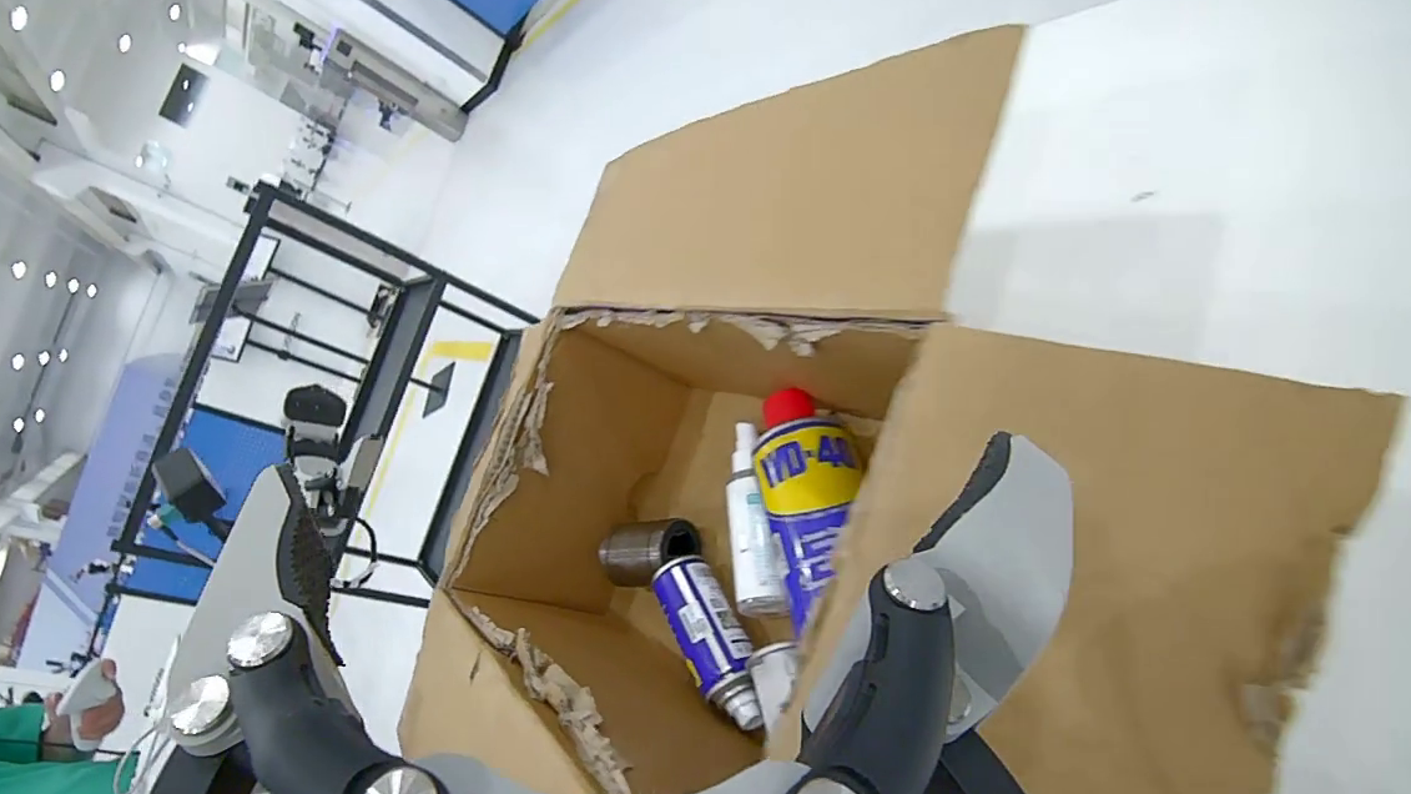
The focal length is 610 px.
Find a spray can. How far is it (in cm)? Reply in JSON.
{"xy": [716, 649], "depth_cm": 38.7}
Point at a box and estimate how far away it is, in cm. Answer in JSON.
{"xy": [777, 242], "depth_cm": 29.1}
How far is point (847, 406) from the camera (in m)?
0.381
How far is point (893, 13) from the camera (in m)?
1.563
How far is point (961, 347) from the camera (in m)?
0.218
